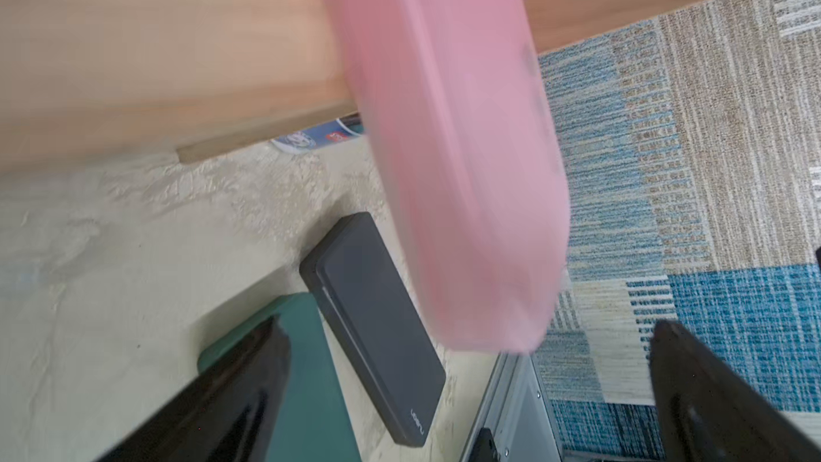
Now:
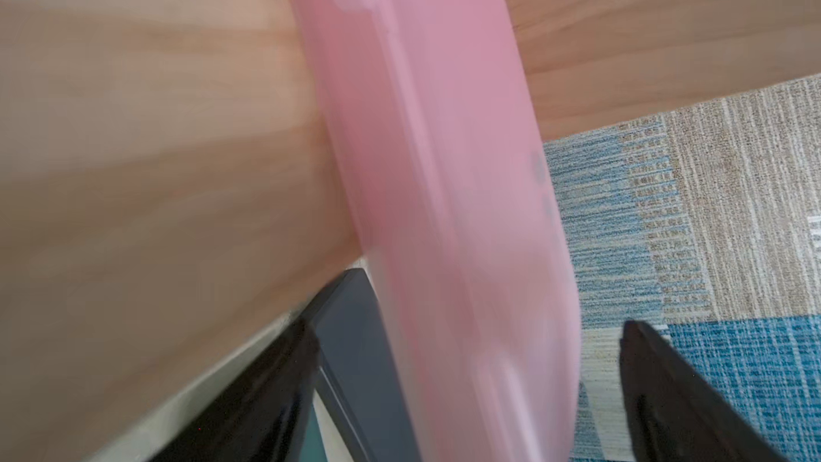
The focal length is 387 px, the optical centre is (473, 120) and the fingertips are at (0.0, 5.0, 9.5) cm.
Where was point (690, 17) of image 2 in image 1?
out of view
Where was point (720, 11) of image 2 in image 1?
out of view
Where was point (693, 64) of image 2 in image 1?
out of view
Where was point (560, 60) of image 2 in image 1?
out of view
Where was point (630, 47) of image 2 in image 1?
out of view
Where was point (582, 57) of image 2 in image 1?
out of view
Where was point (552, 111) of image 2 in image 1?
[547, 23]
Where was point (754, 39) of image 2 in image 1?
out of view
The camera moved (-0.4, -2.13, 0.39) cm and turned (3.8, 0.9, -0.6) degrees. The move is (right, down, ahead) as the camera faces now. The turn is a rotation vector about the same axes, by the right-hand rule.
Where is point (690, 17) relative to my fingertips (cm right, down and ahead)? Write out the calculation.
Same point in image 1: out of view, so can't triangulate
Estimated depth ≈ 12.6 cm
Right of the camera ≈ 7.1 cm
Down from the camera ≈ -3.1 cm
From the fingertips = (right, down, depth) − fingertips = (7.1, -3.1, 12.6) − (0.0, 5.0, 9.5) = (7.1, -8.1, 3.1) cm
If I closed now, would that point be between the fingertips? no
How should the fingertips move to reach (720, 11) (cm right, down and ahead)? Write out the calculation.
Same point in image 1: out of view, so can't triangulate
Estimated depth ≈ 12.3 cm
Right of the camera ≈ 7.9 cm
Down from the camera ≈ -3.2 cm
From the fingertips = (right, down, depth) − fingertips = (7.9, -3.2, 12.3) − (0.0, 5.0, 9.5) = (7.9, -8.2, 2.8) cm
If I closed now, would that point be between the fingertips? no
